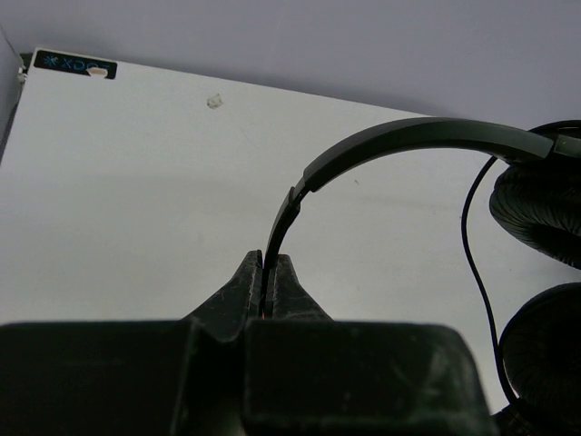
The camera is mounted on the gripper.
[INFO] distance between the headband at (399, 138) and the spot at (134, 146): 48.2 centimeters
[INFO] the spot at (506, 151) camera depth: 11.1 centimeters
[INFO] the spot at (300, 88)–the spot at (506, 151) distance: 57.7 centimeters
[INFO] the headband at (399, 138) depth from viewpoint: 10.9 centimeters
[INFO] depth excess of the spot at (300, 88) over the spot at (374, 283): 10.7 centimeters
